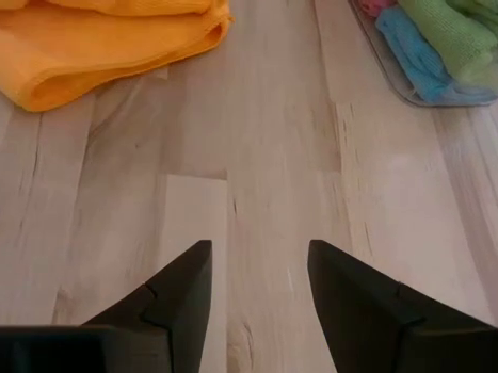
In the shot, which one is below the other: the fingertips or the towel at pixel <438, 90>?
the fingertips

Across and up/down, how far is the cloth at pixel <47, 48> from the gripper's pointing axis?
127 mm to the left; 66 mm up

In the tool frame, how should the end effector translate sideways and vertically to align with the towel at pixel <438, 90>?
177 mm to the right; 35 mm up

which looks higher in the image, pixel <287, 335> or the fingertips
the fingertips

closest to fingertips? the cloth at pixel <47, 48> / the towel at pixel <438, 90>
the cloth

